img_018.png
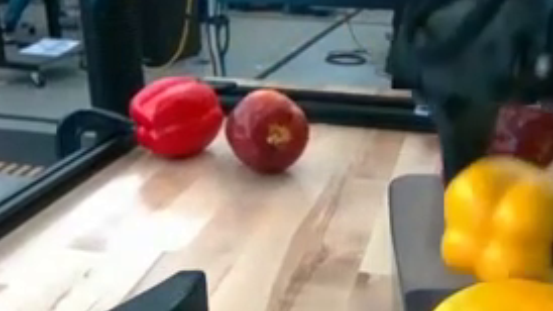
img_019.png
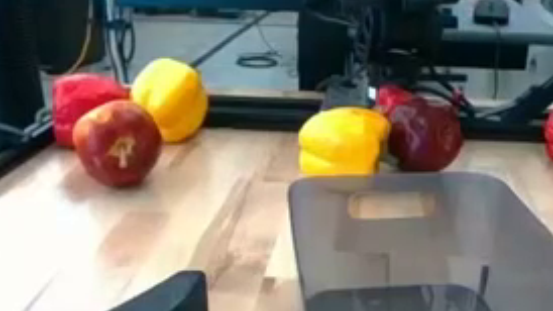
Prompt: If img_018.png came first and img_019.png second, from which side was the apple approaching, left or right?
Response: right

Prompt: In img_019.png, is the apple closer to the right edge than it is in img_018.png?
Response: no

